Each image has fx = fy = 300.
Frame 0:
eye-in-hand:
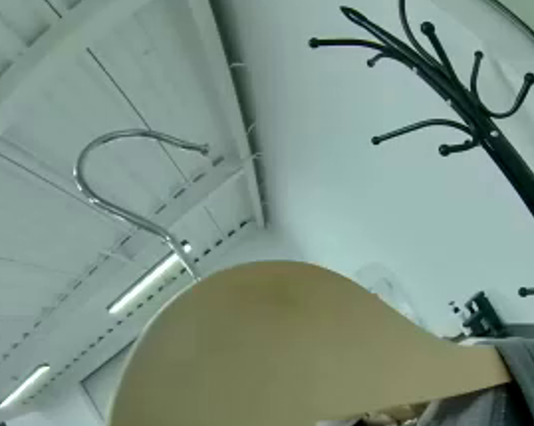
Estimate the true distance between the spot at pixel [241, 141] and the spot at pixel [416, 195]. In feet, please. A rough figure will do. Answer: about 5 feet
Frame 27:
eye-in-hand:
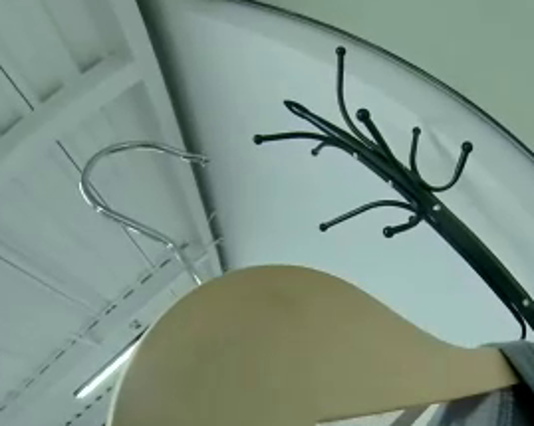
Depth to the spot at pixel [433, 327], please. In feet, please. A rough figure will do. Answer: about 4 feet
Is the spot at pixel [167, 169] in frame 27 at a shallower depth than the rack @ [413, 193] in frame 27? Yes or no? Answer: no
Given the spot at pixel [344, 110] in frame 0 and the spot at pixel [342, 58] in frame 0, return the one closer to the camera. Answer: the spot at pixel [342, 58] in frame 0
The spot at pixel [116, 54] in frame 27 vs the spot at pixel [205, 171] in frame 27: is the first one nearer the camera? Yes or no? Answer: yes
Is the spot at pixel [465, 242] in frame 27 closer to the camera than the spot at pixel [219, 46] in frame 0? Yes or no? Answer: yes
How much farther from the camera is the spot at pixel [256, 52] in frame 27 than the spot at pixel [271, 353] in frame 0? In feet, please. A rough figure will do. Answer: 4 feet
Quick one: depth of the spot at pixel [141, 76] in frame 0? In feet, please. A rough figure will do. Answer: about 6 feet
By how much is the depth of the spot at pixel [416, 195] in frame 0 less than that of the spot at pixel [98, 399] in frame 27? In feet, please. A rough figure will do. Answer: 7 feet
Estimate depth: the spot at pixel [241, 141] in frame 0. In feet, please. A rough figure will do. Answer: about 9 feet
